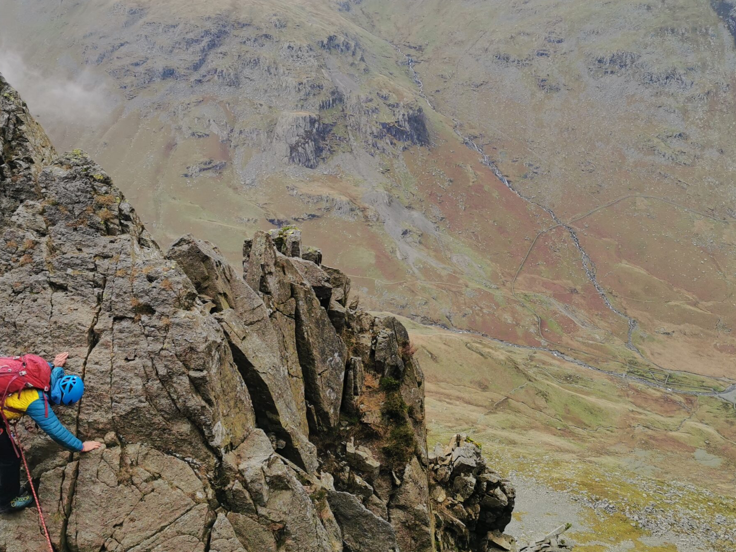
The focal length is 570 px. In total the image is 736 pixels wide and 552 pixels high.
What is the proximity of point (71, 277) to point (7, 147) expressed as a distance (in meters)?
6.16

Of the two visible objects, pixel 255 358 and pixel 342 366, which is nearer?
pixel 255 358

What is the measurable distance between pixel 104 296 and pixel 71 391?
10.2ft

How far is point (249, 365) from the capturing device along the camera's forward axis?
20.5 metres

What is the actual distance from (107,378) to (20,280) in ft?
14.0

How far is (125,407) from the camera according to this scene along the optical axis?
17.2 metres

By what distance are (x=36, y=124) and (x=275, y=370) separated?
12.7 m

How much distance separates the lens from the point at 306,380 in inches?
1052

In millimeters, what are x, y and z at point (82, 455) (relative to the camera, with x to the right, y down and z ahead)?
(-7810, 4919, 16991)

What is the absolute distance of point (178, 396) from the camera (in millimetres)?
17437

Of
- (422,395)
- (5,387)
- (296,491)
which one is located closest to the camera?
(5,387)

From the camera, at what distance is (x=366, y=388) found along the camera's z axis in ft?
101

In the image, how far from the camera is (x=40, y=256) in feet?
61.4

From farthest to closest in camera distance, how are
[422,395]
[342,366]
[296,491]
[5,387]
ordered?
[422,395]
[342,366]
[296,491]
[5,387]

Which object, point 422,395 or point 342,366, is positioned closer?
point 342,366

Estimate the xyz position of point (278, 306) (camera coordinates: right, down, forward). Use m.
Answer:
(-3.93, 1.35, 26.19)

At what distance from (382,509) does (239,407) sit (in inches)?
428

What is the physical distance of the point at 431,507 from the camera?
32.7 meters

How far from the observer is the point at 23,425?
55.0 ft

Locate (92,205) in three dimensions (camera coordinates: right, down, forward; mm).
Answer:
(-8870, -2341, 19484)

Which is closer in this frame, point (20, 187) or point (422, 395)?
point (20, 187)

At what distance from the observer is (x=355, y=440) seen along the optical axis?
28224mm

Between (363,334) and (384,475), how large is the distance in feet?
25.6
